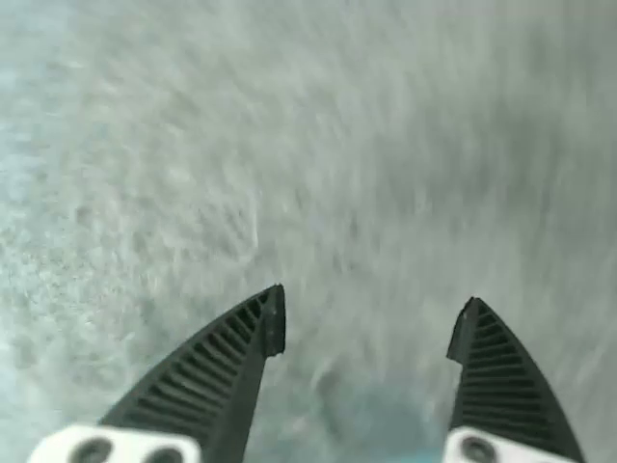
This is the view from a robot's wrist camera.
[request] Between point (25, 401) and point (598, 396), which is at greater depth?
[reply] point (25, 401)
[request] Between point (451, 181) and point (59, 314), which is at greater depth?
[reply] point (59, 314)
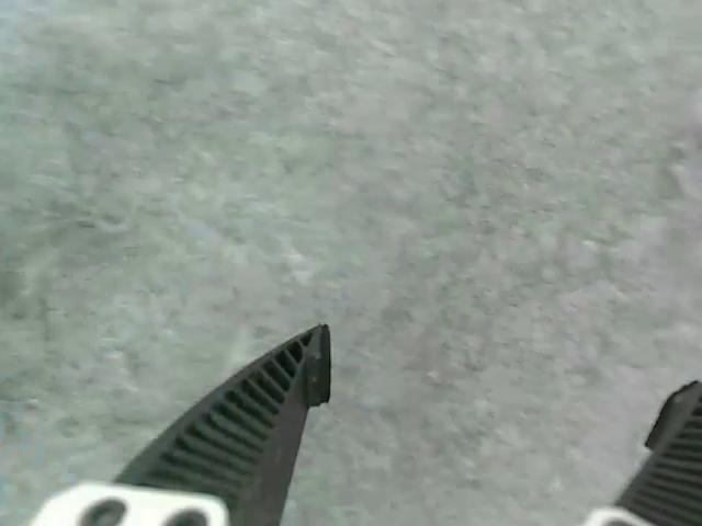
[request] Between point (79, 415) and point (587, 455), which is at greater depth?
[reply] point (587, 455)
